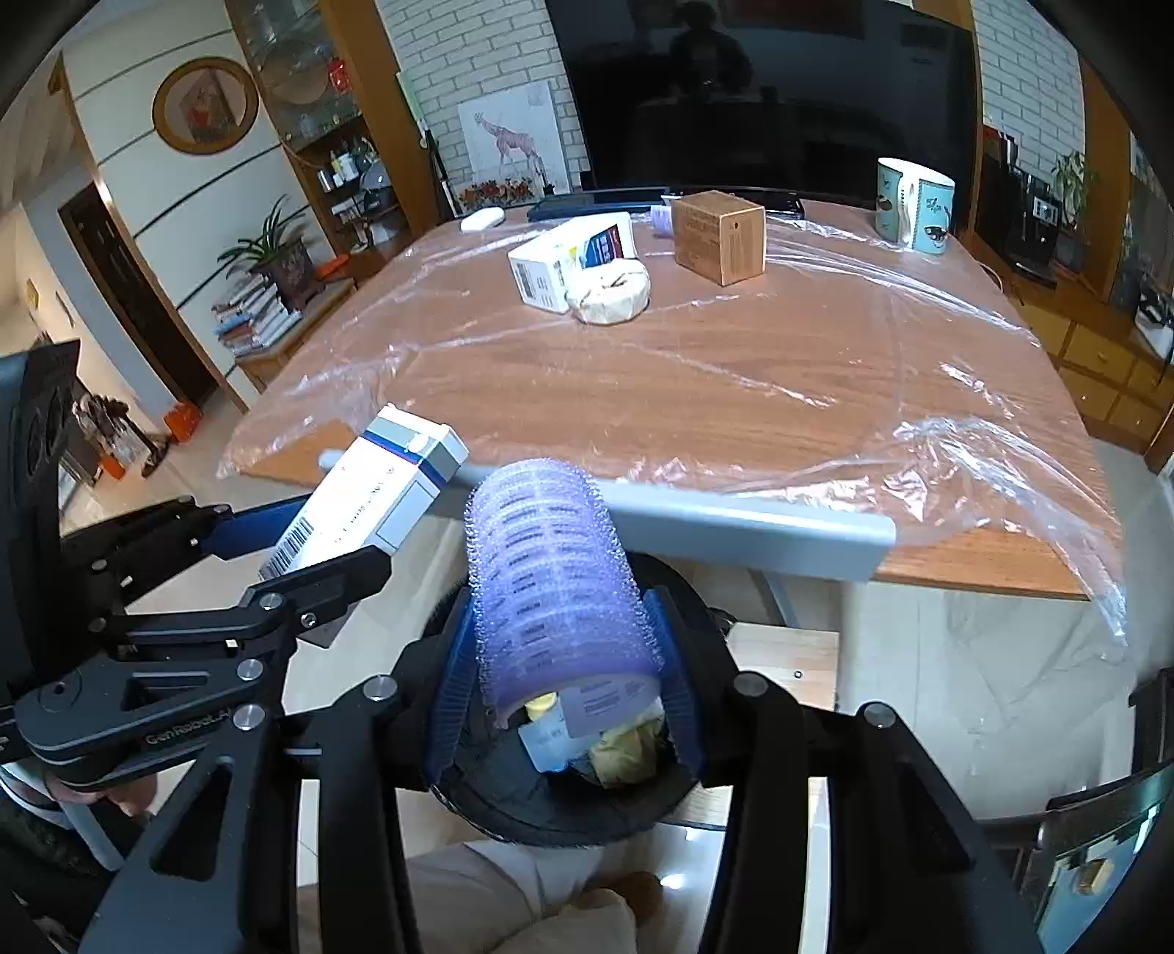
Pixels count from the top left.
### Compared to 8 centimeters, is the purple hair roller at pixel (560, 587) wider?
No.

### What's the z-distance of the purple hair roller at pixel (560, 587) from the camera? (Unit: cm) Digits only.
9.9

